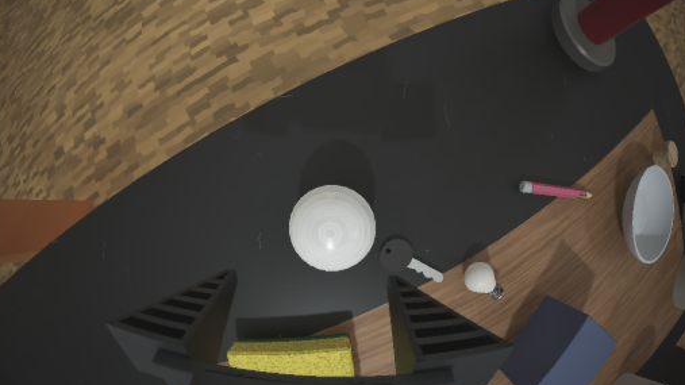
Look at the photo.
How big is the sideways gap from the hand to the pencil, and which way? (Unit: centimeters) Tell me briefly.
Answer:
That's 19.7 centimeters to the right.
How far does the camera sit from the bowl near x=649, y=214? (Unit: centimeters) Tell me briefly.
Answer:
It's roughly 19.8 centimeters from the lens.
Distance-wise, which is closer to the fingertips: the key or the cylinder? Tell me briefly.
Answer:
Looks like the key.
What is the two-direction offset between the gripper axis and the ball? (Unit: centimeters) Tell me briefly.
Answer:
0.9 centimeters to the right and 0.2 centimeters up, roughly.
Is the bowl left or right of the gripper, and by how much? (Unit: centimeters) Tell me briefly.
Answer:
Should be 37.3 centimeters to the right.
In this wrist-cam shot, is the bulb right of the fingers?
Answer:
yep
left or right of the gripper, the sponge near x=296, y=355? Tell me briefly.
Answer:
Left, judging by the image.
